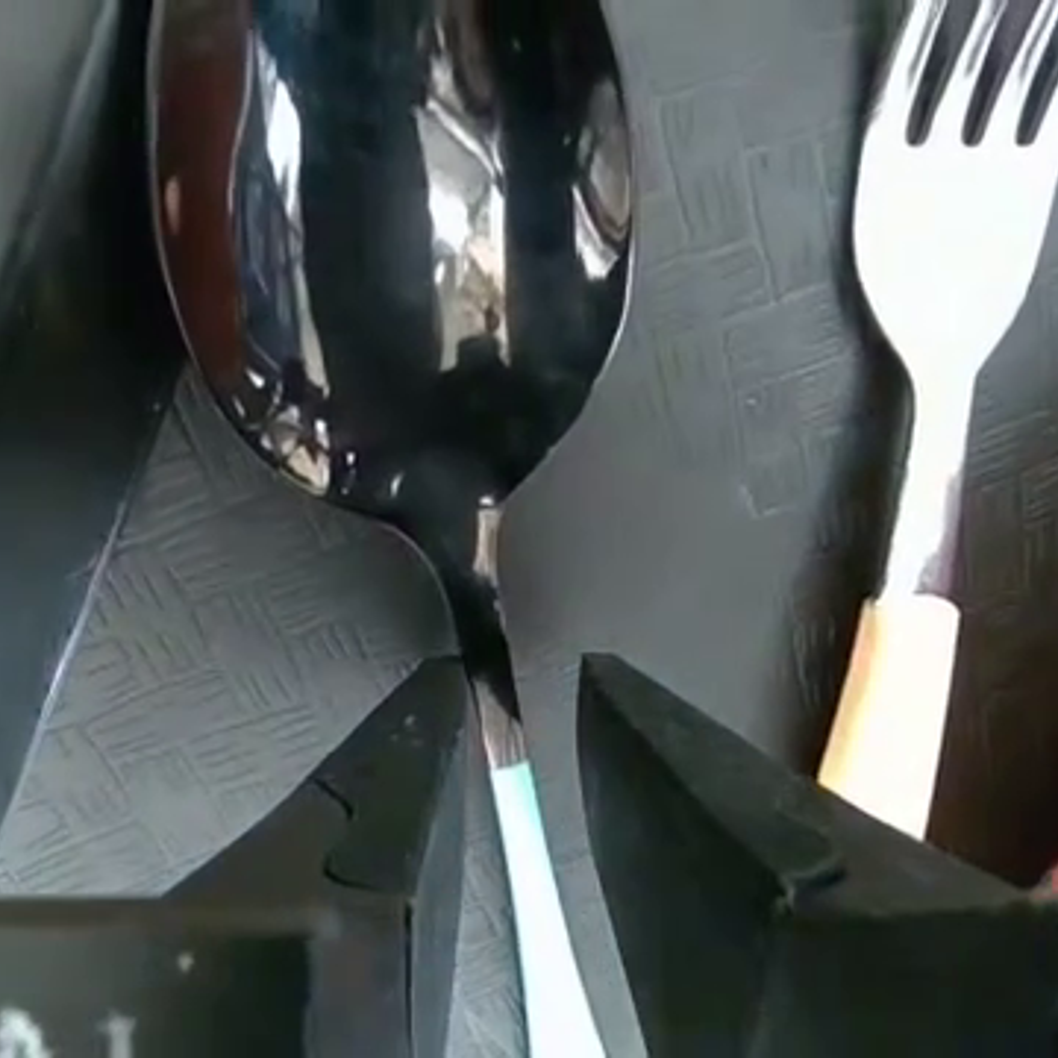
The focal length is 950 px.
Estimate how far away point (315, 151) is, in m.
0.084
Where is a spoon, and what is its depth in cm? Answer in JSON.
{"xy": [395, 148], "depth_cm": 8.5}
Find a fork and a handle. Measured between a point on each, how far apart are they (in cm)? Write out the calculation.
Fork: at (956, 192), depth ≈ 10.5 cm
Handle: at (891, 715), depth ≈ 11.7 cm
Gap across the image ≈ 6.0 cm
Depth gap = 11.7 − 10.5 = 1.2 cm
Total distance = √(gap across the image² + depth gap²) = √(6.0² + 1.2²) = 6.1 cm
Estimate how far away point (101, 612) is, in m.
0.107
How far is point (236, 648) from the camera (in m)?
0.112
